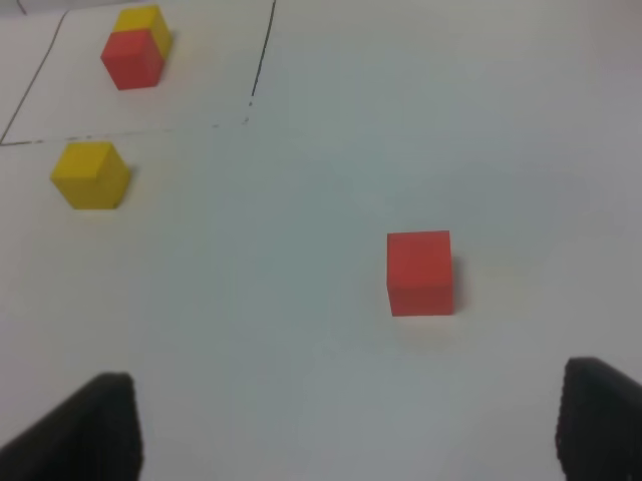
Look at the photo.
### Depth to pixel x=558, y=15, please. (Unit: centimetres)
55.5 centimetres.

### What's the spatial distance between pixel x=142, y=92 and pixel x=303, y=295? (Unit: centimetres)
29.5 centimetres.

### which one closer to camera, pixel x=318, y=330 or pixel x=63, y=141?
Pixel x=318, y=330.

